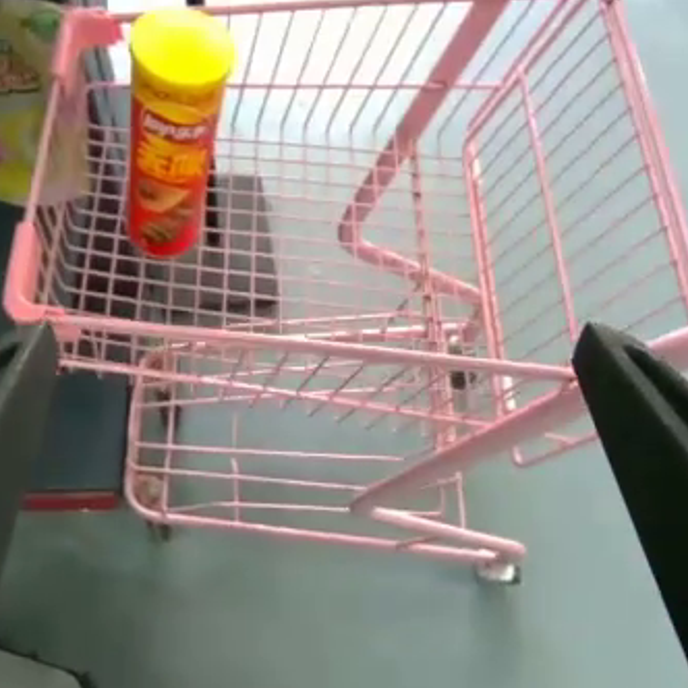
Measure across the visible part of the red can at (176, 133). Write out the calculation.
Actual span: about 5.9 cm
Endpoints: (132, 133), (215, 134)
Span in pixels = sqrt((215 - 132)^2 + (134 - 133)^2) = 83 px
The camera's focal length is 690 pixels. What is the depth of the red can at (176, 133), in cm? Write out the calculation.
Distance from the camera = focal length * actual span / span in pixels = 690 * 5.9 / 83 = 49.0 cm
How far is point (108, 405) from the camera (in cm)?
105.2
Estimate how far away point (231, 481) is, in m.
1.110
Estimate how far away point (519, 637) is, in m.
1.076
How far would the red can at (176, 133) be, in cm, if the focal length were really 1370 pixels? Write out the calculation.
Distance from the camera = focal length * actual span / span in pixels = 1370 * 5.9 / 83 = 97.4 cm
